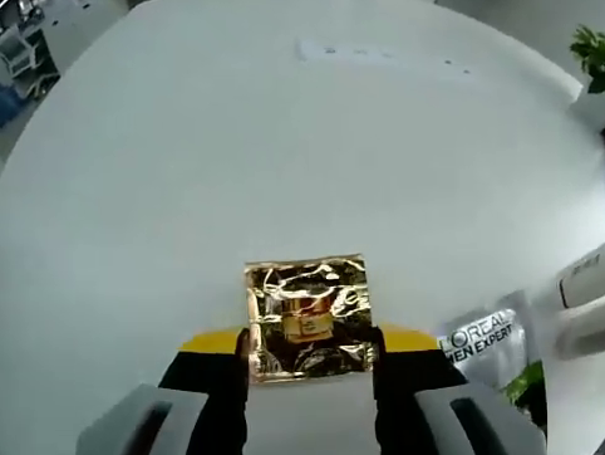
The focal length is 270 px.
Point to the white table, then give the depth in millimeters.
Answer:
(251, 146), 202 millimeters

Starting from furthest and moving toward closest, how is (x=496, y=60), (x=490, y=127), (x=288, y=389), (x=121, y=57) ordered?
(x=496, y=60) → (x=121, y=57) → (x=490, y=127) → (x=288, y=389)

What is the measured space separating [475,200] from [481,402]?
0.19 meters

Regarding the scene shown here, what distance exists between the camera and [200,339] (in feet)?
0.30

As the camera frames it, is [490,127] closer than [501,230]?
No

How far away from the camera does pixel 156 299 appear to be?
14.3 centimetres

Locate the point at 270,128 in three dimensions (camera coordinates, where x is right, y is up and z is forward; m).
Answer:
(-0.027, 0.083, 0.213)

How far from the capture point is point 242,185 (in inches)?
7.27

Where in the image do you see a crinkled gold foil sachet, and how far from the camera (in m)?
(306, 314), 0.128 m

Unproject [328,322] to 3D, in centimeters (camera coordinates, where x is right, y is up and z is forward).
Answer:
(1.3, -4.8, 12.7)

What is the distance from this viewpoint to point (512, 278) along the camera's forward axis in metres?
0.16

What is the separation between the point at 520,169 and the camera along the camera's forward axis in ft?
0.73

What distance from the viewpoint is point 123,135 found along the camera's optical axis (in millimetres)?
204

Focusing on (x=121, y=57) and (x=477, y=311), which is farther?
(x=121, y=57)

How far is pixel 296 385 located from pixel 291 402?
0.44 inches

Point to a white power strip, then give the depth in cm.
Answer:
(377,55), 29.7 cm

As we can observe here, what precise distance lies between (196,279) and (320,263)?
77 mm

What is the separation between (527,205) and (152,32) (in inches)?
24.74

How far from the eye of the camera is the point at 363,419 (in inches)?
4.70

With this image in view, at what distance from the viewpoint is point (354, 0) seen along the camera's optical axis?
45.4 centimetres
